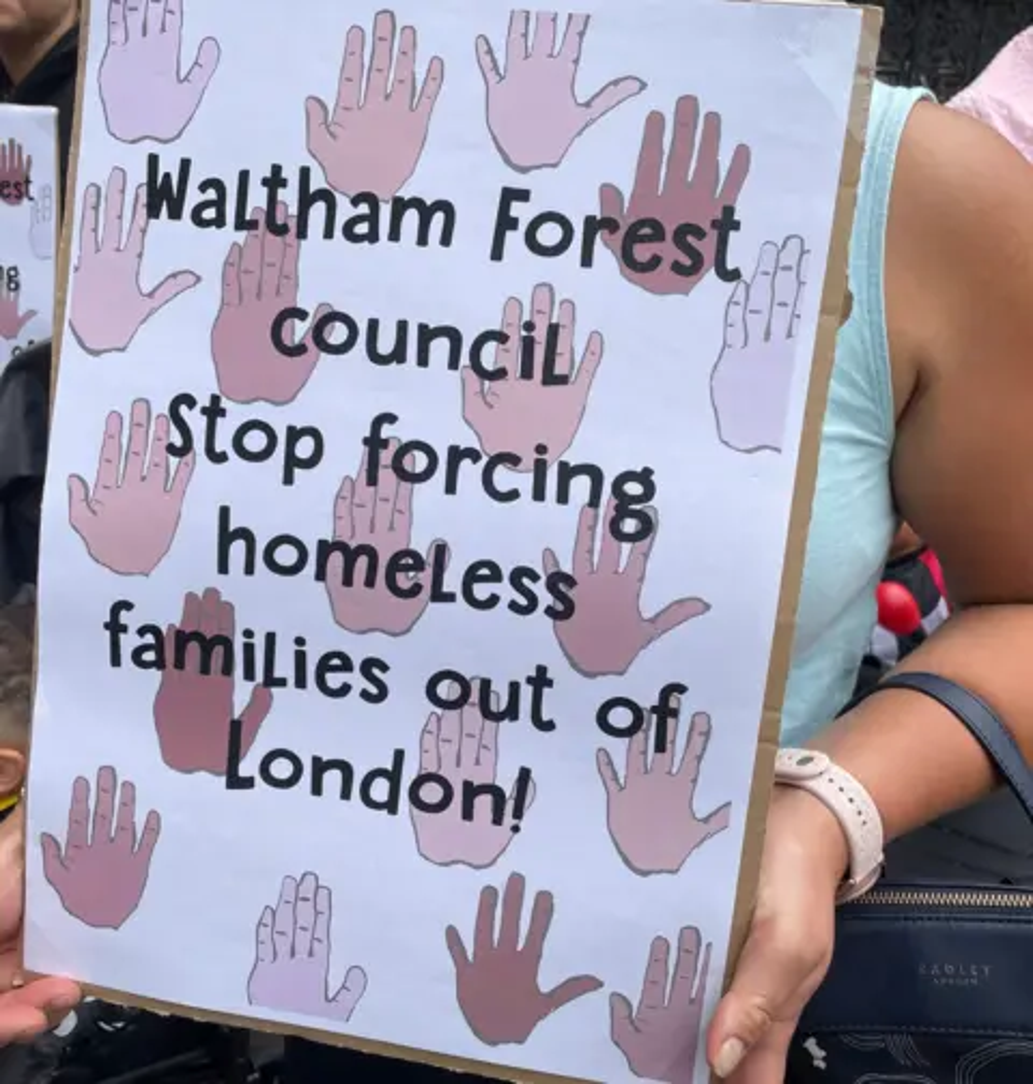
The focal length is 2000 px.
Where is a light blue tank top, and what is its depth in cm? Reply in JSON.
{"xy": [853, 459], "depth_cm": 93.3}
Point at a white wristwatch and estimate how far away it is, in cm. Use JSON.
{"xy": [842, 811], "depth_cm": 87.0}
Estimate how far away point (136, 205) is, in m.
0.879
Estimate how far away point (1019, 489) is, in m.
0.938
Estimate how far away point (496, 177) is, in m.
0.845
